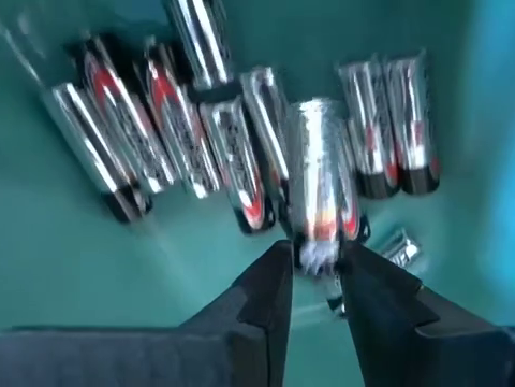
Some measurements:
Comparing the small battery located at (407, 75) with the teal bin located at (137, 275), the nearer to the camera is the small battery.
